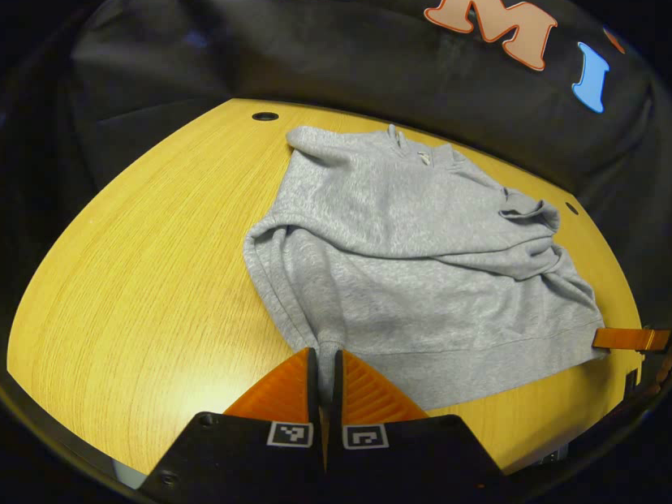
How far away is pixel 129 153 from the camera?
0.441 metres

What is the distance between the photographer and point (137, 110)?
36.3 cm

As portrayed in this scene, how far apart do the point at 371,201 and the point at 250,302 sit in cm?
15.5

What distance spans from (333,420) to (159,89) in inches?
25.84

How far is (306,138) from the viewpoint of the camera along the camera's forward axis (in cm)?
30.4

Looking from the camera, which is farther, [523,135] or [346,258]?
[523,135]

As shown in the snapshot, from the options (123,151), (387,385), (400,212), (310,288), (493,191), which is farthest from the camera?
(123,151)

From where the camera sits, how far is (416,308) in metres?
0.202

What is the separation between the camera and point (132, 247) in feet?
0.651

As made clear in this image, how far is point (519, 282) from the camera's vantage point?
0.247 m

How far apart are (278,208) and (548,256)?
34.2 cm

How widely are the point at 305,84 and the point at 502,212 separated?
1.476 ft

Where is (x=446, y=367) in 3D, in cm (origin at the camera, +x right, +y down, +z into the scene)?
(8.7, 10.2, 17.1)

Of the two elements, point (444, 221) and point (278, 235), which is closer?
point (278, 235)

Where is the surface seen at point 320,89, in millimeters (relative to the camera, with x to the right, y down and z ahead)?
(-28, -373, 430)

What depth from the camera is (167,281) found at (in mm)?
188

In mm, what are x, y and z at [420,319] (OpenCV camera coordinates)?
(68, 61, 194)

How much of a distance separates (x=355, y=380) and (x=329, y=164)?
0.839 feet

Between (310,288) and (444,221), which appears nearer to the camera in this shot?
(310,288)

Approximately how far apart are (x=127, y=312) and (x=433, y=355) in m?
0.252

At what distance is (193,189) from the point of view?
0.864 ft

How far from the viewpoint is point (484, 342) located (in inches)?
7.40

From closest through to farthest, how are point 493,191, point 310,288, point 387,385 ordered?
point 387,385 < point 310,288 < point 493,191
